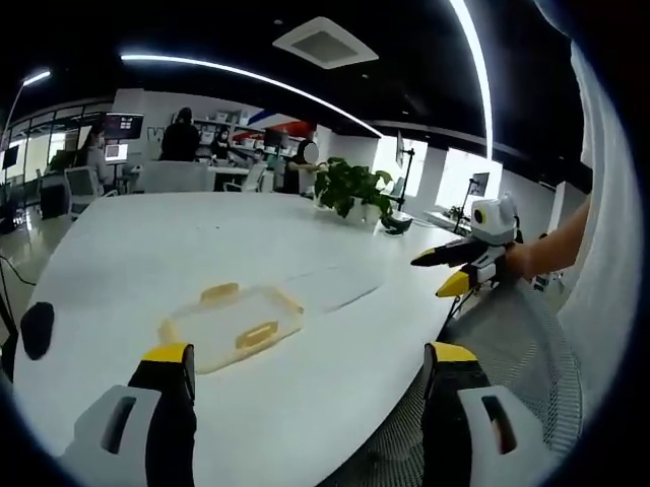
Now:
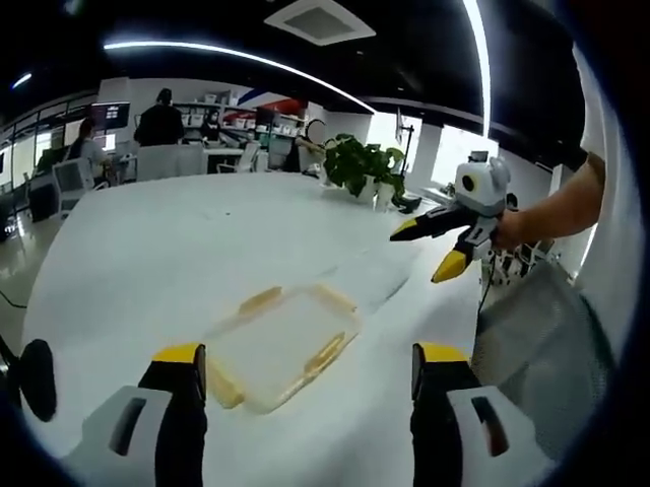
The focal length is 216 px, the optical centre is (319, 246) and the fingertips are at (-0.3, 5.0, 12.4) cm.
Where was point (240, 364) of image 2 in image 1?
[191, 337]
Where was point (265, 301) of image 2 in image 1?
[223, 295]
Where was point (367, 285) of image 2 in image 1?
[325, 293]
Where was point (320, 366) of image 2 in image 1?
[253, 347]
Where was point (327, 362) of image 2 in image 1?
[261, 346]
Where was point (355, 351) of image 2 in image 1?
[291, 343]
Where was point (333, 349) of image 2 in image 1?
[265, 334]
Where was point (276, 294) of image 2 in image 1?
[233, 290]
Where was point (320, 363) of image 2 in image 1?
[251, 344]
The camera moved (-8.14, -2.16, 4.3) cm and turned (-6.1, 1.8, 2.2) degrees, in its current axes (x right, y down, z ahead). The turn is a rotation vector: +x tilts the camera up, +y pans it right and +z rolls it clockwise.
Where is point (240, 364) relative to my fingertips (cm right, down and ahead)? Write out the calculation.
Match in image 1: (191, 337)
Lens distortion: too large to triangulate
Estimated depth ≈ 17.8 cm
Right of the camera ≈ -7.8 cm
Down from the camera ≈ 11.7 cm
From the fingertips = (right, down, depth) - fingertips = (-7.8, 11.7, 17.8) - (-0.3, 5.0, 12.4) = (-7.5, 6.7, 5.4) cm
Between the fingers? no
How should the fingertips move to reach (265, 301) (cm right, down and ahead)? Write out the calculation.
Match in image 1: (223, 295)
Lens distortion: too large to triangulate
Estimated depth ≈ 24.7 cm
Right of the camera ≈ -6.5 cm
Down from the camera ≈ 6.7 cm
From the fingertips = (right, down, depth) - fingertips = (-6.5, 6.7, 24.7) - (-0.3, 5.0, 12.4) = (-6.2, 1.7, 12.3) cm
Between the fingers? no
